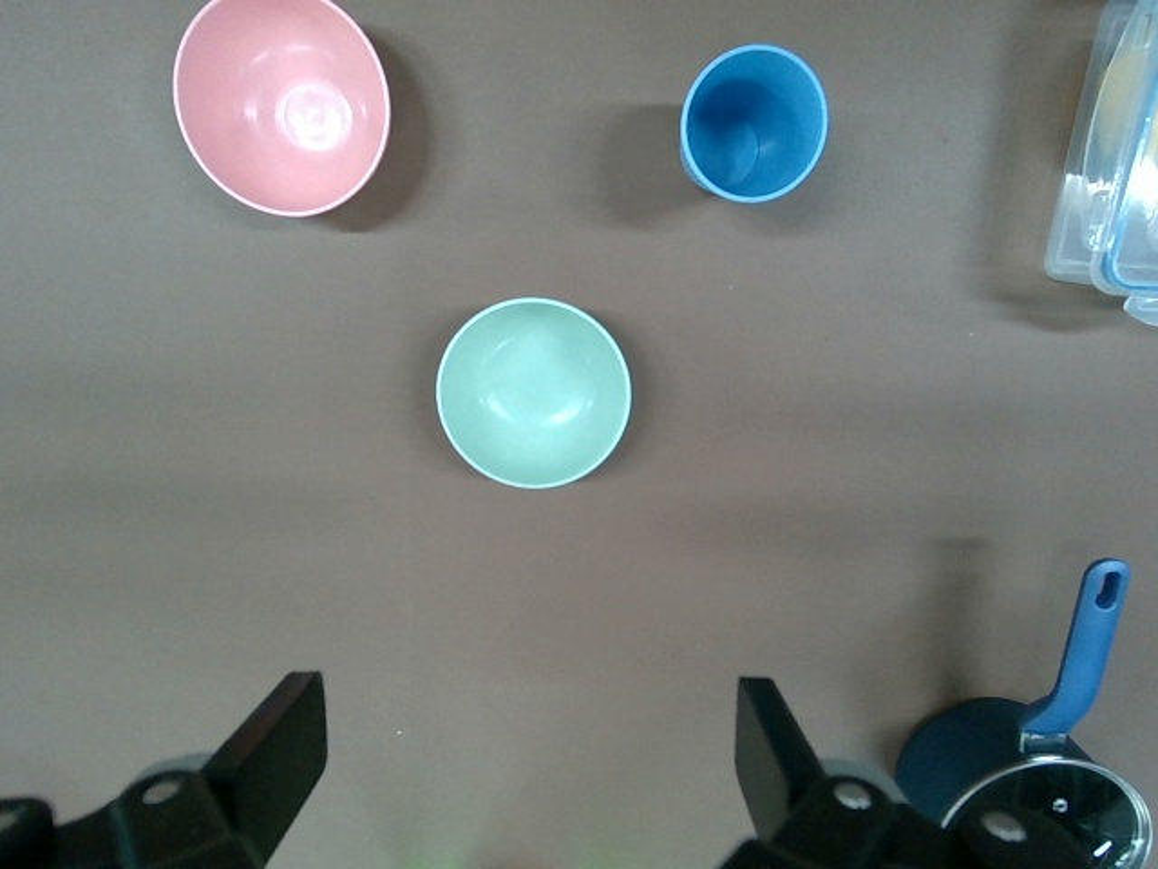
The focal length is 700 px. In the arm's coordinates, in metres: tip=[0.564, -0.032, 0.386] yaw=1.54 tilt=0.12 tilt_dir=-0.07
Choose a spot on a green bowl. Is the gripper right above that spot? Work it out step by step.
Green bowl: at (532, 391)
Where the gripper would land: (566, 398)
Offset right in the picture ≈ -0.025 m
Offset up in the picture ≈ 0.004 m
Picture right, in the arm's axes = (cos(yaw), sin(yaw)) = (cos(1.54), sin(1.54)) = (0.031, 1.000)
Picture up, in the arm's axes = (-sin(yaw), cos(yaw)) = (-1.000, 0.031)
Move = offset right × picture right + offset up × picture up = -0.025 × (0.031, 1.000) + 0.004 × (-1.000, 0.031) = (-0.005, -0.025) m
Target = tip + move = (0.564, -0.032) + (-0.005, -0.025) = (0.559, -0.057) m
Length of the move = √((-0.005)² + (-0.025)²) = 0.025 m
Lined up (within 0.02 m)? 0.025 ≥ 0.02, so no
